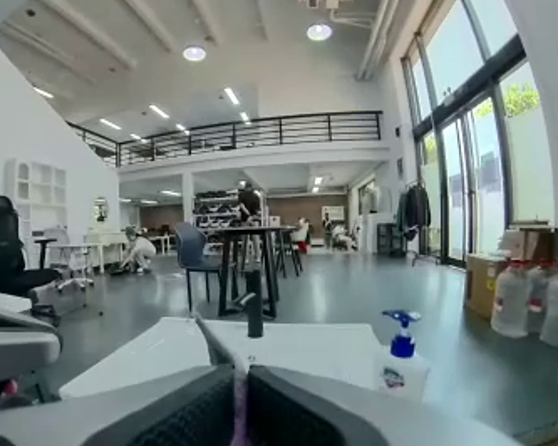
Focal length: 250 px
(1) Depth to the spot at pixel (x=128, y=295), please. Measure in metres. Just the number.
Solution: 2.54
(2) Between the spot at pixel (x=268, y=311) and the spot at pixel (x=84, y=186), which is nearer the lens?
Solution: spot at pixel (x=268, y=311)
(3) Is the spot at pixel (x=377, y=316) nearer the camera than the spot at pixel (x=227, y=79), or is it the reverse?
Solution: spot at pixel (x=377, y=316)
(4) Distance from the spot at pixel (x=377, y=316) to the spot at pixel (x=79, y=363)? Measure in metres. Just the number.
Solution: 2.22
